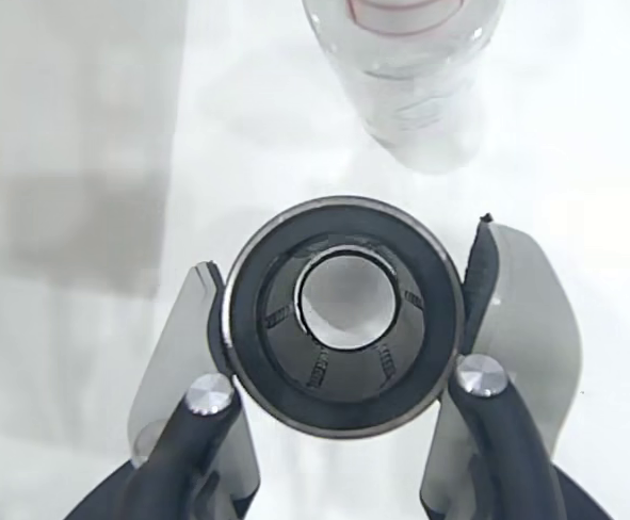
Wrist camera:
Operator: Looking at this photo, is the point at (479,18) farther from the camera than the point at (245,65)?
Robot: No
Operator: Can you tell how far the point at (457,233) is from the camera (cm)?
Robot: Approximately 18.3 centimeters
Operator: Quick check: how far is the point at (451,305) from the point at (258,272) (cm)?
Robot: Approximately 4.2 centimeters
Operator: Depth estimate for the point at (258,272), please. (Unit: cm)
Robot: Approximately 11.1 centimeters
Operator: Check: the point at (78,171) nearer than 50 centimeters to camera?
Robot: Yes
